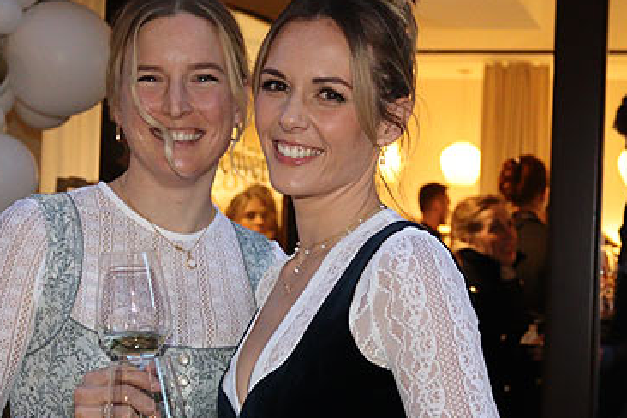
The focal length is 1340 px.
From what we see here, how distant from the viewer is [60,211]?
85.2 inches

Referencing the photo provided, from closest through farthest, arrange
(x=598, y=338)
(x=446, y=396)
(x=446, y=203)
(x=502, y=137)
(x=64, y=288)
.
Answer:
(x=446, y=396), (x=64, y=288), (x=598, y=338), (x=502, y=137), (x=446, y=203)

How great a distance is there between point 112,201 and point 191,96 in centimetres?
22

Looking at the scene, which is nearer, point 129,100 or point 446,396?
point 446,396

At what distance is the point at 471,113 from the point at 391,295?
14.3ft

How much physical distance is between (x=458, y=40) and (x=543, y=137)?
3.51 feet

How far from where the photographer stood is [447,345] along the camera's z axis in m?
1.51

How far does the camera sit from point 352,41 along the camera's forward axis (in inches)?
68.3

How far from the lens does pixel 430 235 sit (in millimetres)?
1623

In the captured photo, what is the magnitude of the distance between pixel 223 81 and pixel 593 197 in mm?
2316

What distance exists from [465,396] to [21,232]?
88 cm

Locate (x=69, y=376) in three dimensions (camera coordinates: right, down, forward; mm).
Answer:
(-383, 262, 2096)

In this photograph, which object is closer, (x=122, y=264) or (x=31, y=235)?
(x=122, y=264)

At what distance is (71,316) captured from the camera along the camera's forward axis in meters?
2.10

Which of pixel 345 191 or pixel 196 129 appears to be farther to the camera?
pixel 196 129

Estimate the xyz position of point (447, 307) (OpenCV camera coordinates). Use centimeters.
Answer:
(15, 11, 153)

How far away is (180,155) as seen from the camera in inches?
87.3

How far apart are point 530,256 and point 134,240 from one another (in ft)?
8.33

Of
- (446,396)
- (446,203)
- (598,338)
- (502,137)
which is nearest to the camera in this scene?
(446,396)

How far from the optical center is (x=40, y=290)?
2078mm

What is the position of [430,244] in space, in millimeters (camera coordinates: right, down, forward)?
(140, 42, 1597)

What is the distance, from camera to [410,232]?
162 cm

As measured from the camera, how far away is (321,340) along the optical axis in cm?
158
